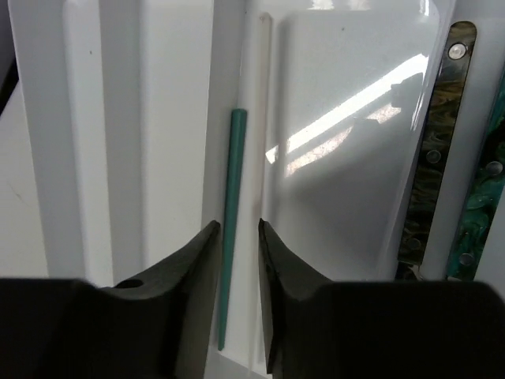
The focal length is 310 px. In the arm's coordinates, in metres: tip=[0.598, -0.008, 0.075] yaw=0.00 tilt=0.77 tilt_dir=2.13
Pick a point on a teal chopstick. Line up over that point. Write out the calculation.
Teal chopstick: pixel (239, 114)
Spot straight below the gripper: (279, 203)
Offset right in the picture ≈ -0.026 m
Offset up in the picture ≈ 0.053 m
Picture right, in the arm's axes = (cos(yaw), sin(yaw)) = (cos(0.00), sin(0.00)) = (1.000, 0.000)
Picture up, in the arm's axes = (-sin(yaw), cos(yaw)) = (0.000, 1.000)
Move = offset right * picture right + offset up * picture up = -0.026 * (1.000, 0.000) + 0.053 * (0.000, 1.000) = (-0.026, 0.053) m
Target = tip + move = (0.598, -0.008) + (-0.026, 0.053) = (0.572, 0.045) m
Distance to move = sqrt((-0.026)^2 + 0.053^2) = 0.059 m
Lined up before the move (within 0.02 m)? 0.059 >= 0.02, so no
